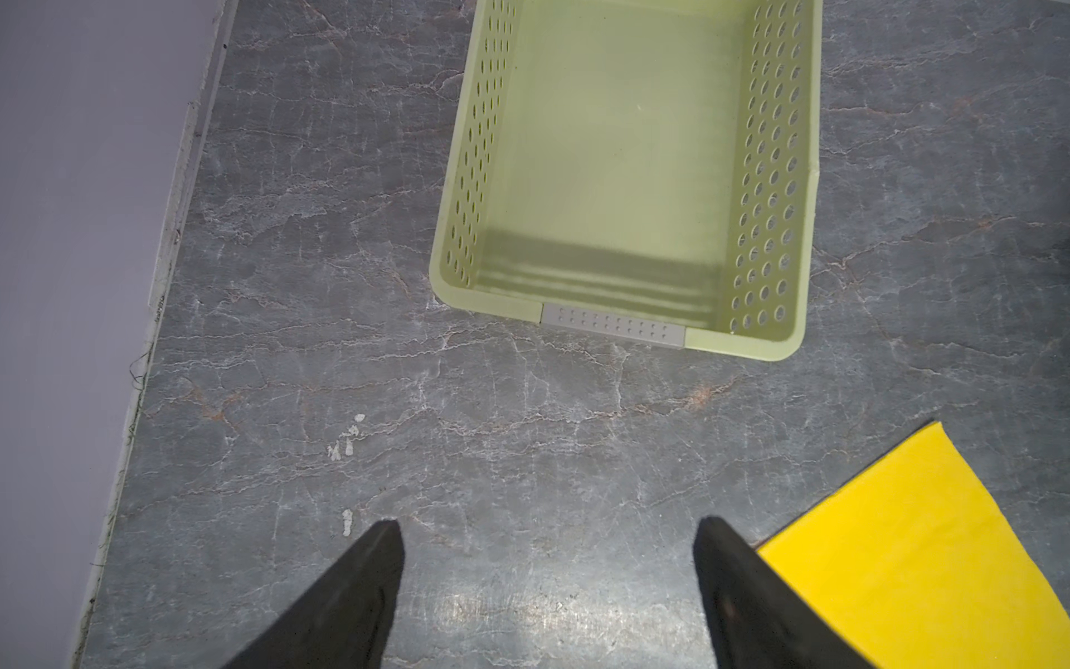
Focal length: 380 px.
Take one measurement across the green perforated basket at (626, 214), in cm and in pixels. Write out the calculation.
Actual span ~ 21.1 cm
Opposite edges: (451, 149), (816, 181)
Span in pixels = sqrt((816 - 451)**2 + (181 - 149)**2) = 366 px
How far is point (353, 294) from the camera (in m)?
0.29
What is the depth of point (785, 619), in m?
0.06
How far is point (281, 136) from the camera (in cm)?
31.0
